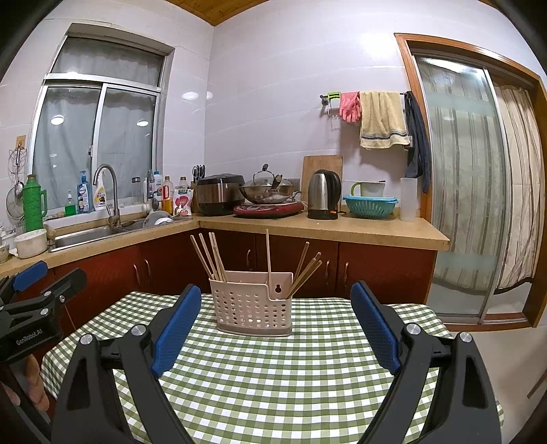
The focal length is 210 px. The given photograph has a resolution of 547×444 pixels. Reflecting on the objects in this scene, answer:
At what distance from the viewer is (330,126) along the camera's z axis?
118.7cm

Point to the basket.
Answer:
(251, 303)

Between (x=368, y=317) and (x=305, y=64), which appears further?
(x=305, y=64)

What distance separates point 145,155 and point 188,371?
65.87 inches

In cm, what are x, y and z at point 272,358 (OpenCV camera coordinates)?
(-0.6, 26.9, 38.4)

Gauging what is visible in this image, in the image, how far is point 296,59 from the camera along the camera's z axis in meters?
1.170

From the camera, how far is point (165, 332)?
0.238 ft

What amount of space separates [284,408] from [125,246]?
2.634ft

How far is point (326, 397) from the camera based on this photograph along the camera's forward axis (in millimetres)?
270

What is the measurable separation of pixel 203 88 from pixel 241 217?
4.820 ft

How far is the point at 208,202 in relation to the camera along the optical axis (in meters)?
1.163

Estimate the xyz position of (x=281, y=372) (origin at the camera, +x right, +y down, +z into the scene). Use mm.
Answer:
(12, 277, 340)

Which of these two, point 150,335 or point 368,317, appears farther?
point 368,317

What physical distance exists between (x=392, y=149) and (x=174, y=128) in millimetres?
1607

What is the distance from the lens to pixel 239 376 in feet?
1.081

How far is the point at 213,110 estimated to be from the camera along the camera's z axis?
1619mm

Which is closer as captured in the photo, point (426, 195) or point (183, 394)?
point (183, 394)

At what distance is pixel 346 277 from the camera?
74.4cm
